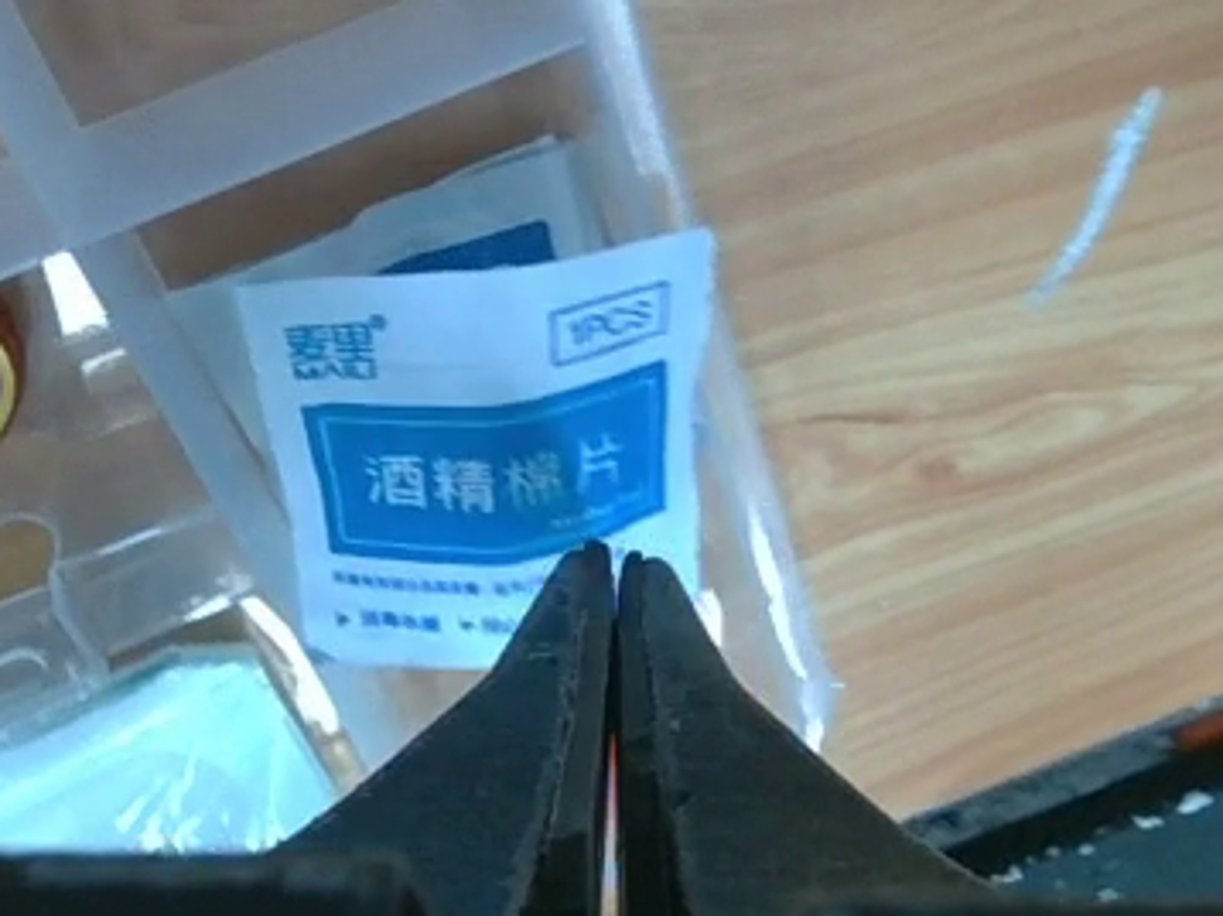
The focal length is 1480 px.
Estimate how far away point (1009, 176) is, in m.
0.197
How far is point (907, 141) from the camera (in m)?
0.190
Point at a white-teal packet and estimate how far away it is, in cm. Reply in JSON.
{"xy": [473, 394], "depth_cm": 15.4}
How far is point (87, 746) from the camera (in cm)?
18.3
